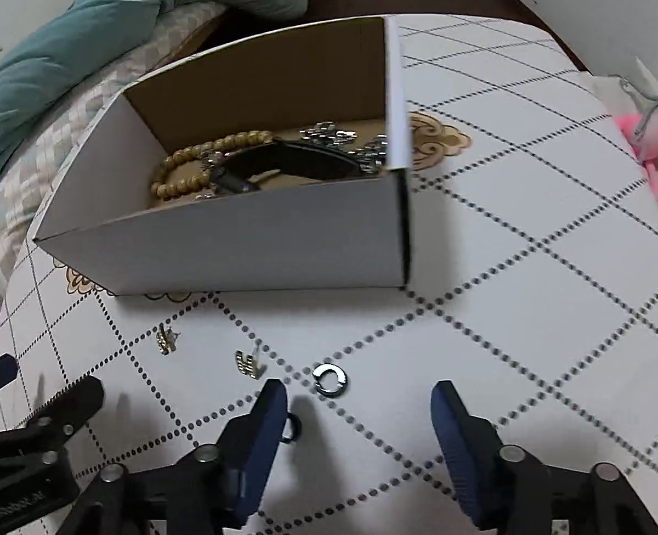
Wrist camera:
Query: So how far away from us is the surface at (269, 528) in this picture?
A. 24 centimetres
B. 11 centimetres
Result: B
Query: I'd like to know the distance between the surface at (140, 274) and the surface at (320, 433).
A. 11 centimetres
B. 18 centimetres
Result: A
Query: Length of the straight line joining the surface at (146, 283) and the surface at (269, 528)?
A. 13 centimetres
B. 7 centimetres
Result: A
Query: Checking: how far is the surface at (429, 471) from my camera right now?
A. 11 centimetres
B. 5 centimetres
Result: A
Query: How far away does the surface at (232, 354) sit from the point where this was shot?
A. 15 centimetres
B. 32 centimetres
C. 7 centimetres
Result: A
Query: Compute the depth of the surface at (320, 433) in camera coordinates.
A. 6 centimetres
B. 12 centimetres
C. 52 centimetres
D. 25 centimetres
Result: B
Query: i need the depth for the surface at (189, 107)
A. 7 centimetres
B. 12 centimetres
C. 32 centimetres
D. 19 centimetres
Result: D
